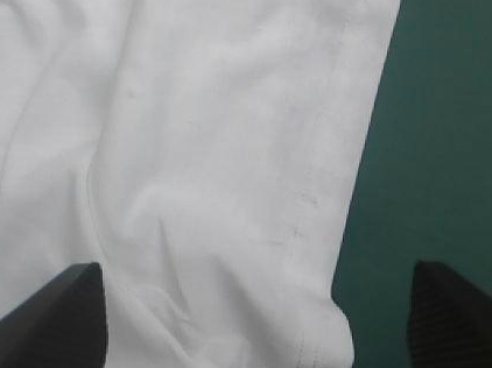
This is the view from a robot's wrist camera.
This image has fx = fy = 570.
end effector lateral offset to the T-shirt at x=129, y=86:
5 cm to the left
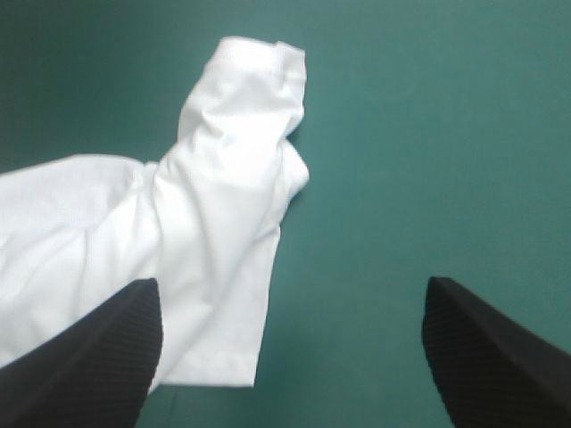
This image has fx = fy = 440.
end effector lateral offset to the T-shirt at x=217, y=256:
5 cm to the left
